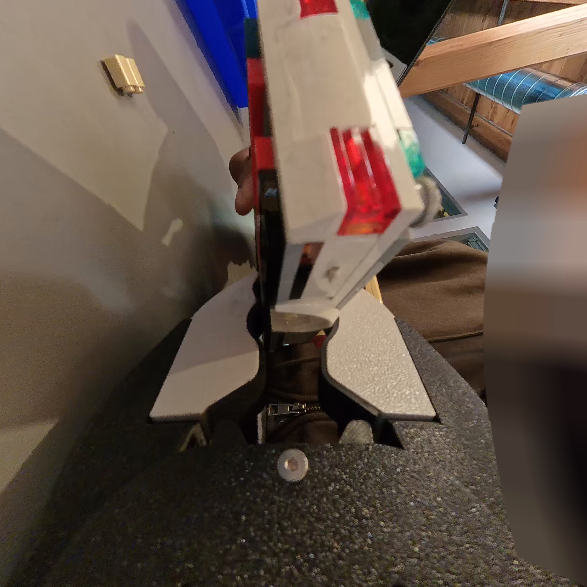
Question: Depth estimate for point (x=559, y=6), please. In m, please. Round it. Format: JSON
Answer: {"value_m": 2.06}

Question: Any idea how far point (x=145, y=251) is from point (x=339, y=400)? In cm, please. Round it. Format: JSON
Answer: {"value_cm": 10}

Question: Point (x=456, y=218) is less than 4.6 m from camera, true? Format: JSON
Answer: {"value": true}

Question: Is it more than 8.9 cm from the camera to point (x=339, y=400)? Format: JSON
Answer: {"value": false}

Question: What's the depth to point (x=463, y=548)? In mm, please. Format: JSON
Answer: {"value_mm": 40}

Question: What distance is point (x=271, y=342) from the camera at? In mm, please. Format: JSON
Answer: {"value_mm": 108}

